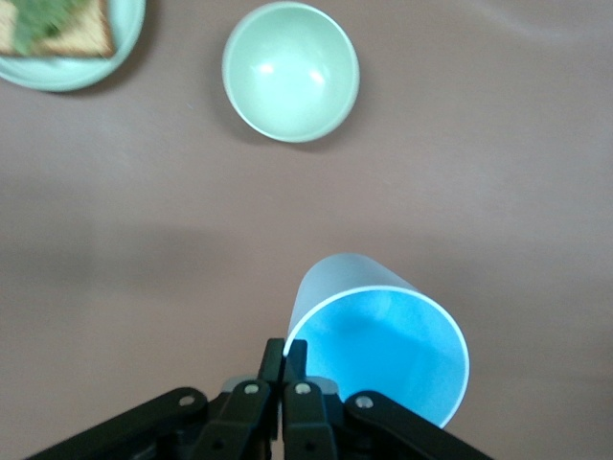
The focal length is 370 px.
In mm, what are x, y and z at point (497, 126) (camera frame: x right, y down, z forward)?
(235, -134, 460)

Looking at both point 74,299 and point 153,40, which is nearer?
point 153,40

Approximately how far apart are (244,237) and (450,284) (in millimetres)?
271

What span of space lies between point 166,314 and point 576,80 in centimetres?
58.6

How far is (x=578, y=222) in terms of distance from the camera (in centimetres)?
48.9

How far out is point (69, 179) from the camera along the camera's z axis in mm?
417

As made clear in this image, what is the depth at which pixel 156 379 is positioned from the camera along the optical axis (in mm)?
459

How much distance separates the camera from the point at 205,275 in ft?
1.469

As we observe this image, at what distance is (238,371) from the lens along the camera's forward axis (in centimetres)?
46.8

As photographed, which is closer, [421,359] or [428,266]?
[421,359]

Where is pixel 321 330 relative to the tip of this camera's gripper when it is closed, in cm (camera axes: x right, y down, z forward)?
(1.8, -0.1, 7.3)

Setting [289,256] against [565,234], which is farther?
[565,234]

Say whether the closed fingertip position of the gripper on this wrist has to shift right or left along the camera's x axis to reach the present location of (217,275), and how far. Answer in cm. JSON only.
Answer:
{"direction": "left", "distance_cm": 10.0}

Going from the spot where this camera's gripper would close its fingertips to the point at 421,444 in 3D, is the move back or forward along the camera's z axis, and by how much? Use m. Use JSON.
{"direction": "back", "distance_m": 0.073}

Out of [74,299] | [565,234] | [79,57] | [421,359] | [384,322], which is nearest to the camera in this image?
[421,359]

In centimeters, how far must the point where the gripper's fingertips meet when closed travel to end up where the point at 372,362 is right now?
6.4

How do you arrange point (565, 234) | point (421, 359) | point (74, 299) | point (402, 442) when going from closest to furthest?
point (402, 442) < point (421, 359) < point (74, 299) < point (565, 234)

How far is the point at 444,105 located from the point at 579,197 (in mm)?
223

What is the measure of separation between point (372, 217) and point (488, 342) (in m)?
0.238

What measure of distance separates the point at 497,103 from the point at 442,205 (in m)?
0.142

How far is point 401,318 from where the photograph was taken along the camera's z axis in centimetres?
21.4

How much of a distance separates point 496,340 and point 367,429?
47.2 centimetres

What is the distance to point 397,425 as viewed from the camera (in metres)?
0.099

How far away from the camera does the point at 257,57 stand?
15.61 inches

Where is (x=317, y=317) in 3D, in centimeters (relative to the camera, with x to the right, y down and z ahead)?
(0.5, 5.5, 24.4)

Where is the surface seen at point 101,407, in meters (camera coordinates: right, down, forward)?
(-0.259, 0.215, 0.456)

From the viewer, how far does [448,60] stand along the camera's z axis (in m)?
0.443
